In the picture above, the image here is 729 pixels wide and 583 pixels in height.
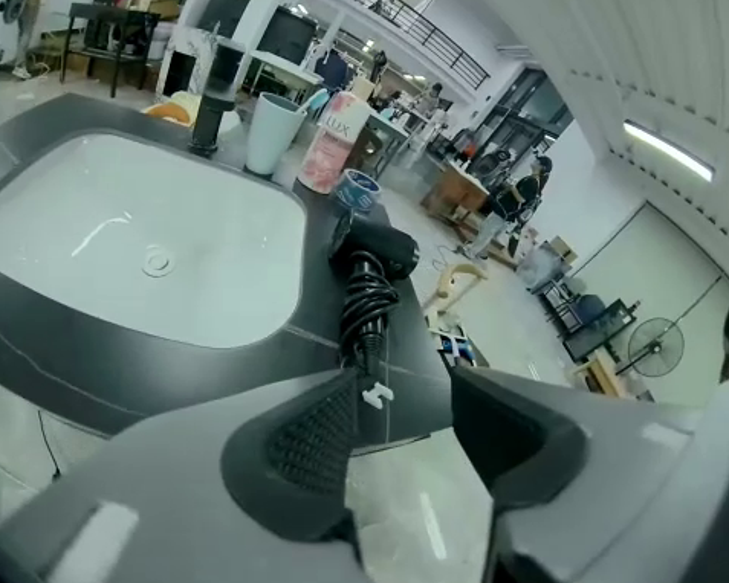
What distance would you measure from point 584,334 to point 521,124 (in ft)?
17.25

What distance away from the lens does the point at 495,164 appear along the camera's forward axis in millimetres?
2961

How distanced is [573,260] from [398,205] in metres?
3.13

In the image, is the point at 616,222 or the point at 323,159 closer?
the point at 323,159

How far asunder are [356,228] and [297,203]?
0.16 m

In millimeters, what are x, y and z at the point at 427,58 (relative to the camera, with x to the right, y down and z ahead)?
(1514, -6628, 4462)

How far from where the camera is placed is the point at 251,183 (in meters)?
0.34

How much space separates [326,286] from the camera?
0.957ft

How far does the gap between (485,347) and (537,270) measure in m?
2.37

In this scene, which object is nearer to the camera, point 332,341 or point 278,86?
point 332,341

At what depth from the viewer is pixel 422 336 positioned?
31.4cm

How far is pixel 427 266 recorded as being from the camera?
2050 mm

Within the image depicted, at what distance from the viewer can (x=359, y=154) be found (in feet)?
6.33

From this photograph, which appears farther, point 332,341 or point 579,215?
point 579,215

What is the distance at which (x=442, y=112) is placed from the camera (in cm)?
568.6

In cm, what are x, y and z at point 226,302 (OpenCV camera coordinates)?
(-13.5, 1.4, 21.9)

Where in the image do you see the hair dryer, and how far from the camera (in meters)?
(369, 264), 0.280 meters

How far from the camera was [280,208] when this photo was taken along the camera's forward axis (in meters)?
0.35

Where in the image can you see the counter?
(61, 362)
